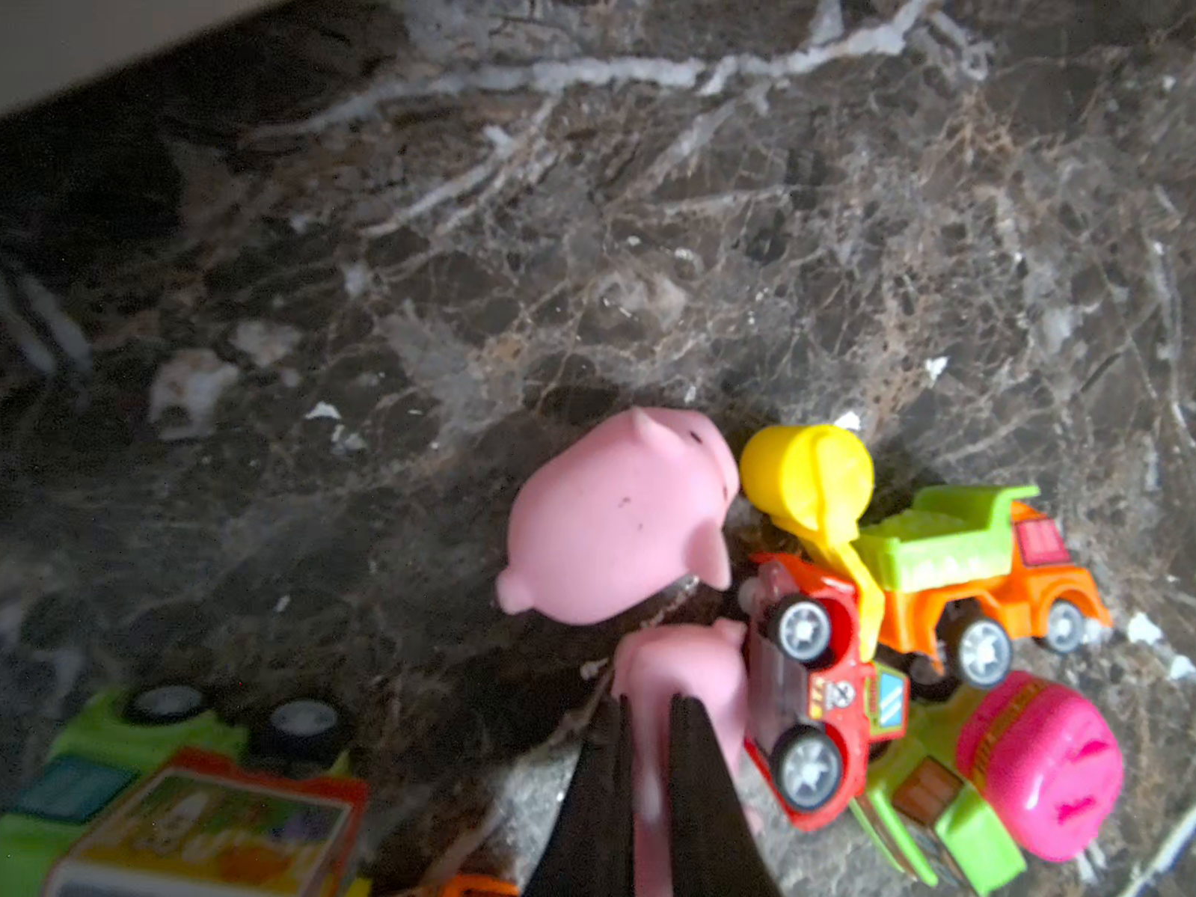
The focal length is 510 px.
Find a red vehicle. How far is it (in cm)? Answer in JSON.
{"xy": [824, 702], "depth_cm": 9.3}
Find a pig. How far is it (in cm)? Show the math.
Location: (619, 512)
Endpoints: (513, 506), (721, 526)
Size in pixels = √((721 - 513)² + (526 - 506)²) = 209 px
Real size ≈ 3.7 cm
Depth = focal length × real size / size in pixels = 510 × 3.7 / 209 = 9.0 cm
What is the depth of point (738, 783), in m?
0.120
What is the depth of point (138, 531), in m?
0.093
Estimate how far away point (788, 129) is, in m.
0.120
